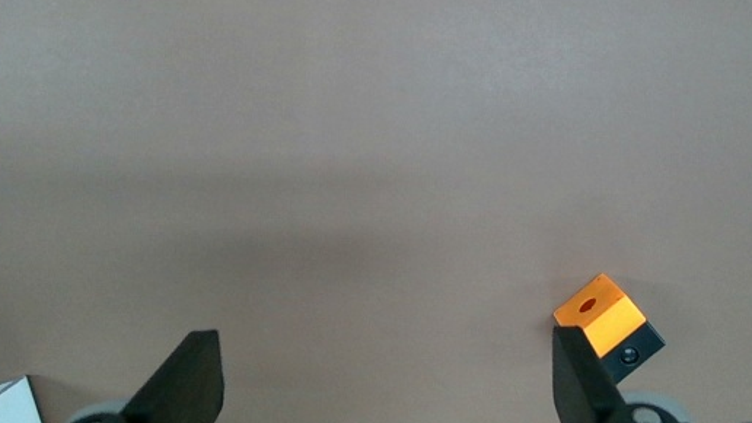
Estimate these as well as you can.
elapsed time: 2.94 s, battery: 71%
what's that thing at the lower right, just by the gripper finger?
it's a small orange and black block with a hole in its side.
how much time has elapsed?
the elapsed time is 2.94 s.
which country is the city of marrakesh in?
marrakesh is in morocco.
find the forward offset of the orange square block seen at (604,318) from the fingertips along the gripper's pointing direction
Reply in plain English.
The axial distance from the jaws to the orange square block seen at (604,318) is 14.4 in.
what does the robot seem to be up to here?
it looks like the gripper is open near a small block on the surface, maybe about to pick it up.
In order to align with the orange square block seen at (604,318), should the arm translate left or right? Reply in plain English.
To reach the orange square block seen at (604,318), the hand has to go right.
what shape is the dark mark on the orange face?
a small oval
